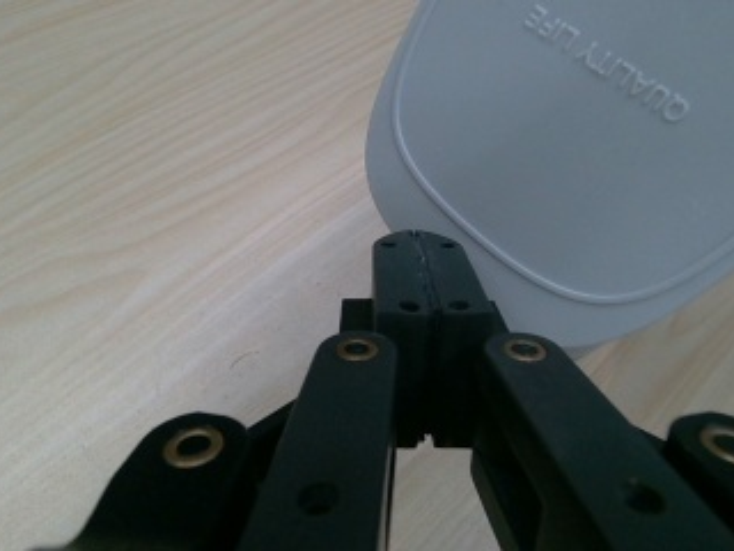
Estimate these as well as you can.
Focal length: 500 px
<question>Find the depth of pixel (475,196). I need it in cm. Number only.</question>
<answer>12.1</answer>
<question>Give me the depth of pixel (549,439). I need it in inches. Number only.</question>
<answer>2.2</answer>
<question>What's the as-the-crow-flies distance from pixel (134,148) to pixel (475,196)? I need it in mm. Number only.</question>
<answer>195</answer>
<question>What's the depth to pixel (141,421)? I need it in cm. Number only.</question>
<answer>18.4</answer>
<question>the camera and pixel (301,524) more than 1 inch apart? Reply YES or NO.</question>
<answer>YES</answer>
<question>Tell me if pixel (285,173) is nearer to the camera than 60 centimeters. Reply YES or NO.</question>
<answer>YES</answer>
